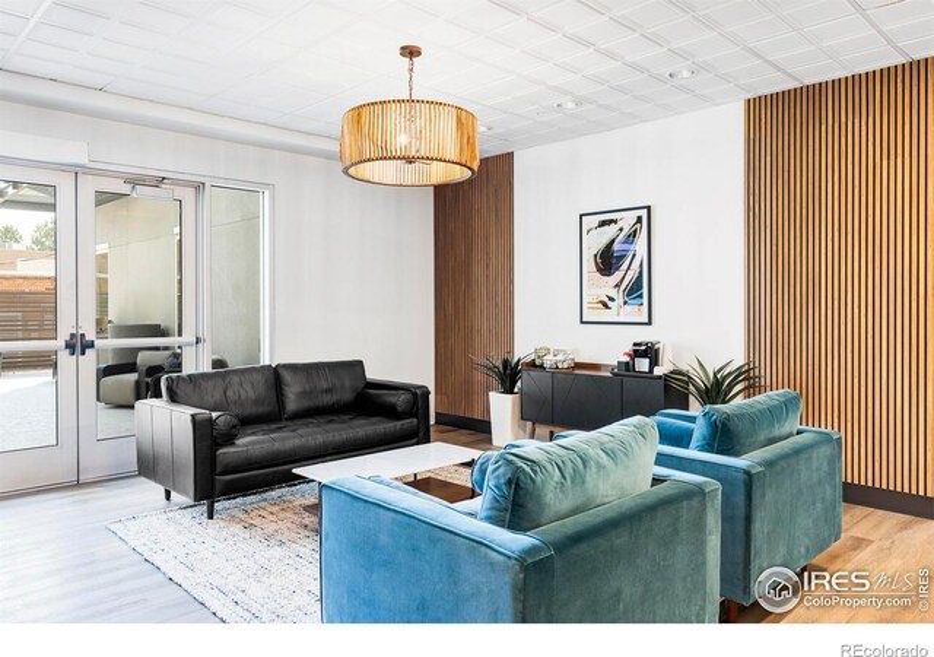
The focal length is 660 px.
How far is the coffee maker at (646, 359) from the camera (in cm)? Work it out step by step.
Edge pixels: (646, 340), (646, 373)
Physical size ≈ 24.8 cm
Apparent size = 373 − 340 = 33 px
Distance from the camera = focal length × physical size / apparent size = 660 × 24.8 / 33 = 496.0 cm
